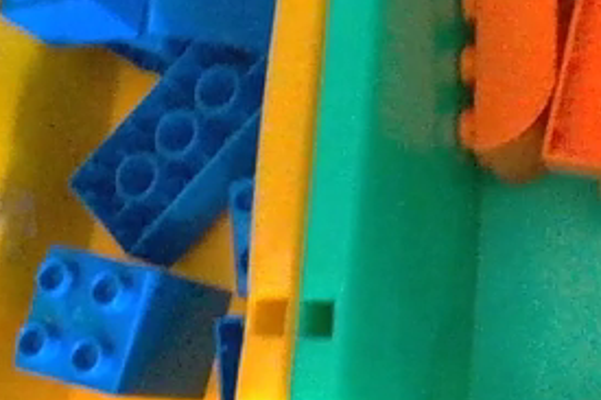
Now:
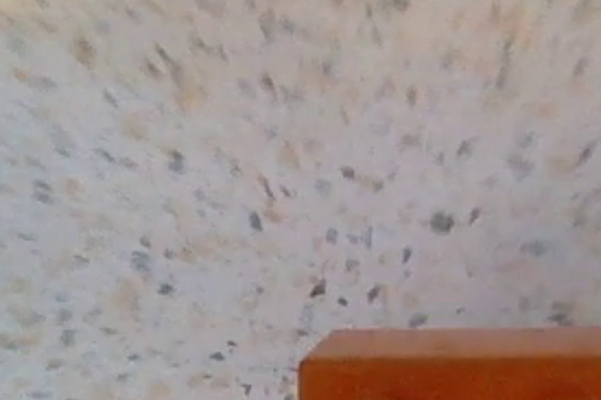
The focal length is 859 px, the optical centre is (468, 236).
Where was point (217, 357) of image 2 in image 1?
out of view
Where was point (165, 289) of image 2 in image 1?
out of view
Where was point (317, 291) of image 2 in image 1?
out of view
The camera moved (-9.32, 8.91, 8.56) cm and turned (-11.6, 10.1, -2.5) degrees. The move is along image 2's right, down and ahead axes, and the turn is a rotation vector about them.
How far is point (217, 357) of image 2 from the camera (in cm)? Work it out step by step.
Same point in image 1: out of view, so can't triangulate
Depth: about 14.1 cm
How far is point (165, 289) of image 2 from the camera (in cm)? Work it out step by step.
Same point in image 1: out of view, so can't triangulate
Depth: about 14.2 cm
